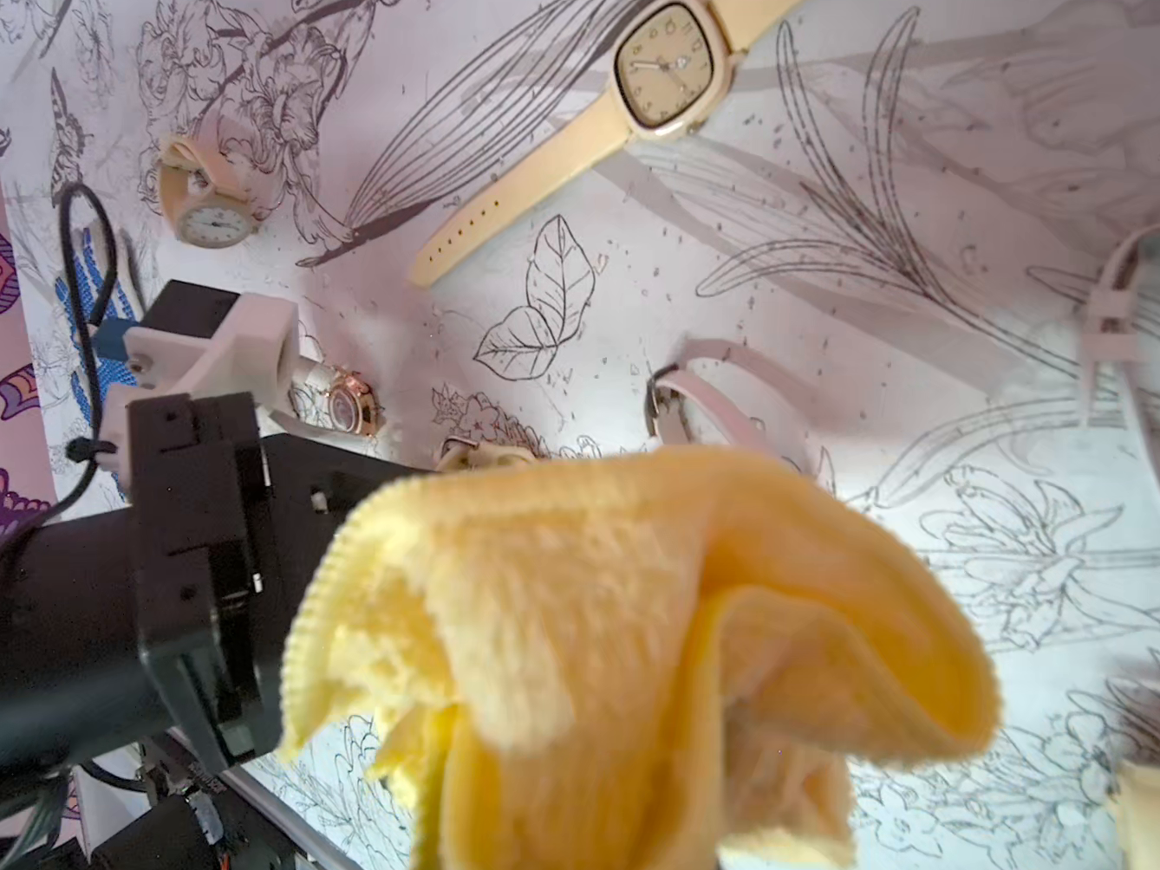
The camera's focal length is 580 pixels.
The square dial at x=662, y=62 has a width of 27 mm.
